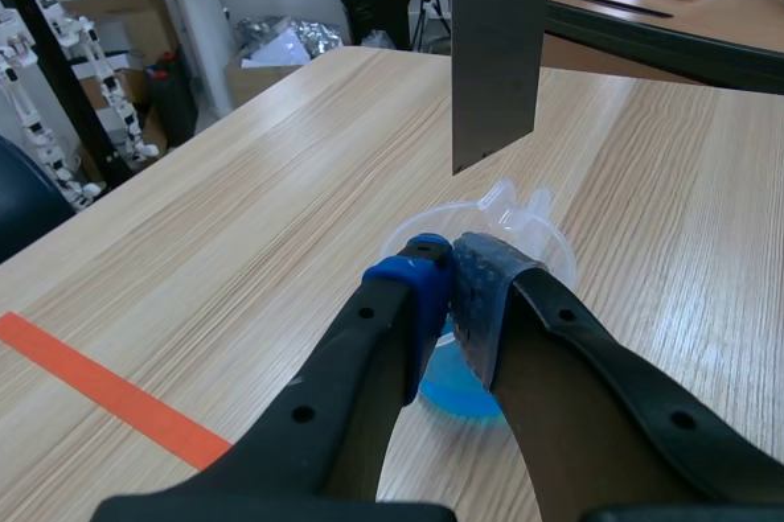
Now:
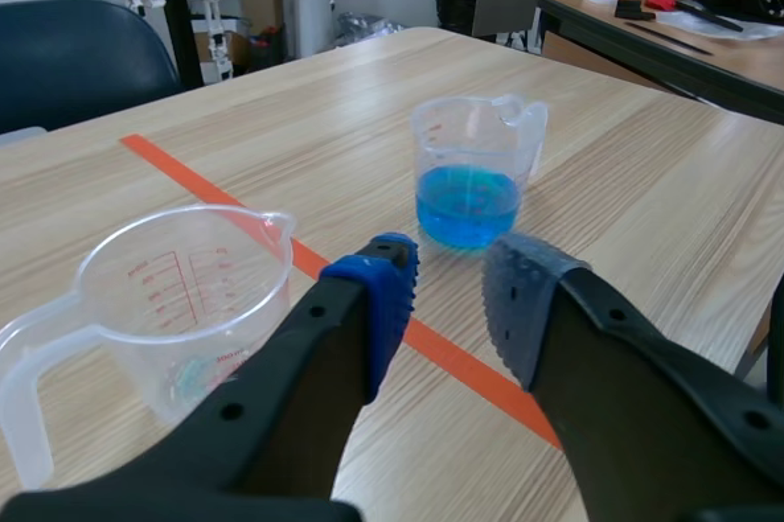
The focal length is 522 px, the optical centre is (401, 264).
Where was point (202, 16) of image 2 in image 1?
[85, 59]
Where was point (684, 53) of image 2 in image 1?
[644, 22]
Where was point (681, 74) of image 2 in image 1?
[645, 47]
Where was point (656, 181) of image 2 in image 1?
[682, 220]
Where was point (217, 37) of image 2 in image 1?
[108, 81]
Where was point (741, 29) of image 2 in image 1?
out of view
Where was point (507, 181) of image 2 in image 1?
hidden
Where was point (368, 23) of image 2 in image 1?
[269, 25]
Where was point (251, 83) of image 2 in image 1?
[149, 186]
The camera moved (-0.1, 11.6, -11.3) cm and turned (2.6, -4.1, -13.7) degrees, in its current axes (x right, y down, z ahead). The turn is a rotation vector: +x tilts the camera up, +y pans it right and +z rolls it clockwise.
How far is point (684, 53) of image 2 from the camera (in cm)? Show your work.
In image 1: (644, 22)
Lens distortion: small
Corrected for the turn = (644, 22) rotated by (-2.6, 4.1, 13.7) degrees = (736, 111)
Parallax in y = 111 - 53 = 58 px
Pixels from centre = 111 - 264 = -153 px
Depth = (focal length * move down - pixels from centre * move ahead) / parallax = (522 * 11.6 - (-153) * (-11.3)) / 58 = (6055.2 - 1728.9) / 58 = 4326.3 / 58 = 74.6 cm
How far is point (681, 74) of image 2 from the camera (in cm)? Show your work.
In image 1: (645, 47)
Lens distortion: small
Corrected for the turn = (645, 47) rotated by (-2.6, 4.1, 13.7) degrees = (731, 136)
Parallax in y = 136 - 74 = 62 px
Pixels from centre = 136 - 264 = -128 px
Depth = (focal length * move down - pixels from centre * move ahead) / parallax = (522 * 11.6 - (-128) * (-11.3)) / 62 = (6055.2 - 1446.4) / 62 = 4608.8 / 62 = 74.3 cm
